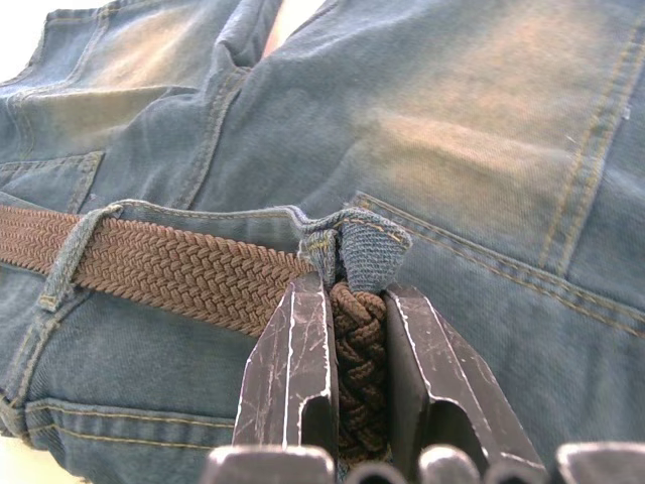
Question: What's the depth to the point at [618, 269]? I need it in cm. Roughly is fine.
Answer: It's 14 centimetres away.

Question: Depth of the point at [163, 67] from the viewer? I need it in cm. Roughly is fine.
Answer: Close to 28 centimetres.

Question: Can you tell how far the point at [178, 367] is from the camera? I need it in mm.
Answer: The depth is 133 millimetres.

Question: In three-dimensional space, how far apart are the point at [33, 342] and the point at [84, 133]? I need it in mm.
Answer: They're about 168 millimetres apart.

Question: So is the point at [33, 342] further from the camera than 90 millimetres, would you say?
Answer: yes

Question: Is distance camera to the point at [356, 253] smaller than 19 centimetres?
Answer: yes

